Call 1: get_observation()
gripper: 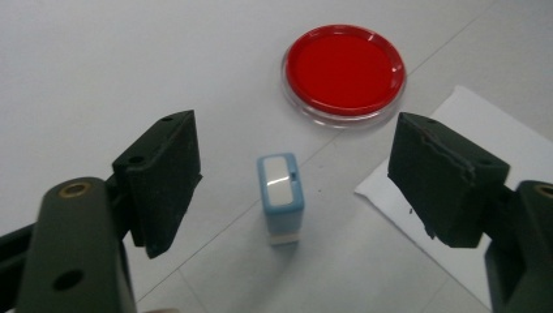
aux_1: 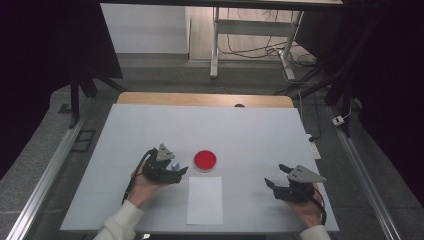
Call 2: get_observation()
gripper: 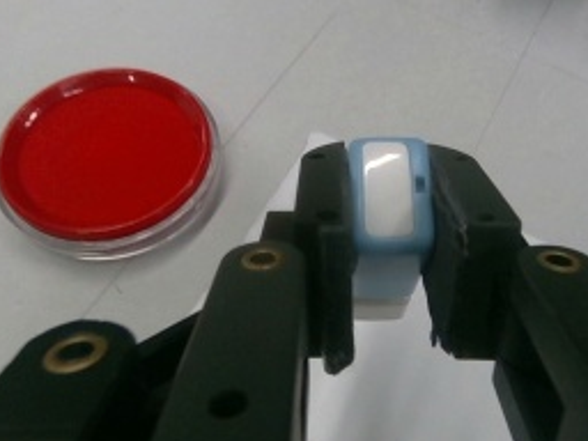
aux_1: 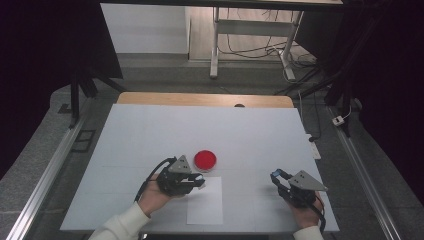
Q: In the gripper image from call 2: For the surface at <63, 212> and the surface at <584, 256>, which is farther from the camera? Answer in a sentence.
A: Ranking the surface at <63, 212> and the surface at <584, 256> by depth, the farther comes out as the surface at <63, 212>.
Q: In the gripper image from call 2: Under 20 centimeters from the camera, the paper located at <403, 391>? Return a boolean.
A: True
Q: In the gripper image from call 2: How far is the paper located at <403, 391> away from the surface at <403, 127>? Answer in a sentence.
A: The paper located at <403, 391> and the surface at <403, 127> sit about 11.2 centimeters from each other.
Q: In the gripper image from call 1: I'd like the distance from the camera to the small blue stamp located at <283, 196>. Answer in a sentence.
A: Seen from the camera, the small blue stamp located at <283, 196> lies at a depth of 9.6 centimeters.
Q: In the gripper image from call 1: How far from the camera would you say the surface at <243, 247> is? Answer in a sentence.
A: In camera coordinates, the surface at <243, 247> has a depth of 14.6 centimeters.
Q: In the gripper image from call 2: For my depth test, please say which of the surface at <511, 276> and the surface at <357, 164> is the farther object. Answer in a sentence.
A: Of the surface at <511, 276> and the surface at <357, 164>, the one farther from the camera is the surface at <357, 164>.
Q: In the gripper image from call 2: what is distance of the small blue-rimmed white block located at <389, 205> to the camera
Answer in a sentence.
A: Along the camera's viewing axis, the small blue-rimmed white block located at <389, 205> is 9.9 centimeters out.
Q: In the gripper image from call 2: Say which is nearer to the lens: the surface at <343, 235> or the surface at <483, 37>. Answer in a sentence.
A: Measured from the camera, the closer of the surface at <343, 235> and the surface at <483, 37> is the surface at <343, 235>.
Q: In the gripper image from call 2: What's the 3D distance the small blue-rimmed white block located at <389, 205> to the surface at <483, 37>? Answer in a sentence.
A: distance from the small blue-rimmed white block located at <389, 205> to the surface at <483, 37> is roughly 18.4 centimeters
